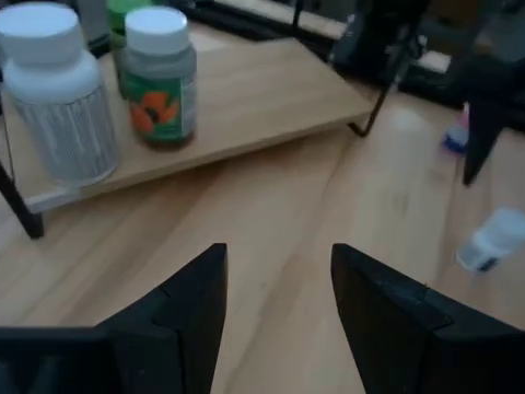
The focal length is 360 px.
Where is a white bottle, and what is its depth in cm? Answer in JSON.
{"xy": [54, 80], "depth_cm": 23.7}
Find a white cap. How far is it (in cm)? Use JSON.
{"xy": [155, 23], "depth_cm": 27.4}
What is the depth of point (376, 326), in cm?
7.8
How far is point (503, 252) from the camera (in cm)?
31.6
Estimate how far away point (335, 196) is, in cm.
39.6
